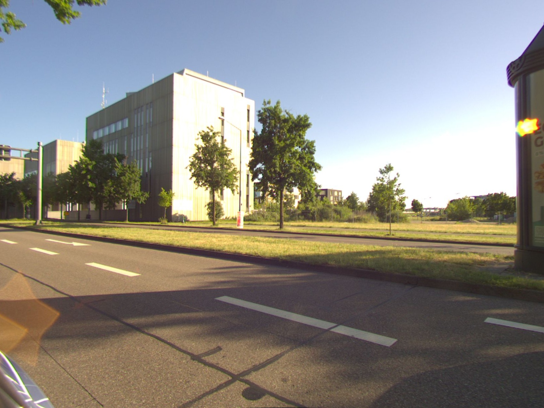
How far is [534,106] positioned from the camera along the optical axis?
664cm

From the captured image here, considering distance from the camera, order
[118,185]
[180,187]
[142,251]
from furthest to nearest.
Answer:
[180,187] > [118,185] > [142,251]

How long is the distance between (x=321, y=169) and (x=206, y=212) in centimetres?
3433

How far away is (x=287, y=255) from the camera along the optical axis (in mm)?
9134

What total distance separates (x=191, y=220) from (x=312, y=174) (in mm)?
32865

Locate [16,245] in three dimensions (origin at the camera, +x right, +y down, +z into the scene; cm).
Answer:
(-1162, 183, 1585)

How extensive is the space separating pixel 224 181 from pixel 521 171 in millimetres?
28176

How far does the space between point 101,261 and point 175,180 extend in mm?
46316

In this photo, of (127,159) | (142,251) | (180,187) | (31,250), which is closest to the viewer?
(142,251)

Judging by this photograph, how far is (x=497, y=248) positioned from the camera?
16.1m

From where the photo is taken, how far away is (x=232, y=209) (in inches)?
2509

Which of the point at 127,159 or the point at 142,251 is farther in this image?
the point at 127,159

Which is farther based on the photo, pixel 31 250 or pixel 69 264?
pixel 31 250

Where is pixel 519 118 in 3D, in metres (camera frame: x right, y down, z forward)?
(5.20, -1.74, 6.95)

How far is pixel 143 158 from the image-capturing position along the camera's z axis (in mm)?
61274

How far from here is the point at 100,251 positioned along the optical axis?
13030mm

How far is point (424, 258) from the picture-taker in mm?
8500

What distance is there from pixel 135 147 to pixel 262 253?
6125 centimetres

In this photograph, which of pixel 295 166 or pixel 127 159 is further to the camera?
pixel 127 159

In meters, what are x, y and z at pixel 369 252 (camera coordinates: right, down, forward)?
(2.85, 1.36, 9.82)

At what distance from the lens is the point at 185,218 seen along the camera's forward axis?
56.1 m

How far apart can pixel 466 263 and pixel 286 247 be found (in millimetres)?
5275

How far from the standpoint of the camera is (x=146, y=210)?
5998 cm
